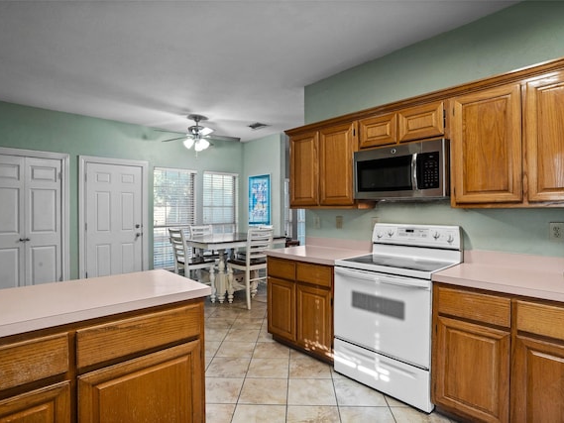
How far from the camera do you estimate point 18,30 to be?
8.34ft

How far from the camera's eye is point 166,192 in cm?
570

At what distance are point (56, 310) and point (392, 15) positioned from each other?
2.58 m

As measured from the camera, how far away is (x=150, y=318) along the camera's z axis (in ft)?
4.47

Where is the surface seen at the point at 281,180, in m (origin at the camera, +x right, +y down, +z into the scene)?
(-0.02, -0.56, 5.99)

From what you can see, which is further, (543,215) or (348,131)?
(348,131)

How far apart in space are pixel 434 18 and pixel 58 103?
14.4ft

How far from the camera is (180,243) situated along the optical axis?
14.7ft

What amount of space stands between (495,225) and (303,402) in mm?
1739

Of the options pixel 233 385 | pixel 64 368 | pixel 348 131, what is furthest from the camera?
pixel 348 131

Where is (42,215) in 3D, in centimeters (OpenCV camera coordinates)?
(-319, 5, 445)

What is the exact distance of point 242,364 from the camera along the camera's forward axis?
8.78ft

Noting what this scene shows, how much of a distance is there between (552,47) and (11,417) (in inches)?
126

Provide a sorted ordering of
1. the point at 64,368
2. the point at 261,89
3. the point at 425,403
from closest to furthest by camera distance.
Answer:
the point at 64,368, the point at 425,403, the point at 261,89

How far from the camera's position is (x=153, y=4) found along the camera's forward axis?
7.23ft

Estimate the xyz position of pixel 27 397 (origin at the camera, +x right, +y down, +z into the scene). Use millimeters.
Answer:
(-840, 615, 1106)

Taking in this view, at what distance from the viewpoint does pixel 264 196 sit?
20.7ft

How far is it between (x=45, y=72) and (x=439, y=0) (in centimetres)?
358

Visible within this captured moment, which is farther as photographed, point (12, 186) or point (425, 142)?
point (12, 186)

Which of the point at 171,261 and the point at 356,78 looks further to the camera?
the point at 171,261

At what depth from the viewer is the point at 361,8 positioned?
2208mm

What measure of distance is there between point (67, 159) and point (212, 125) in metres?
2.10

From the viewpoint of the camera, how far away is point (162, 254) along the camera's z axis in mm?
5620
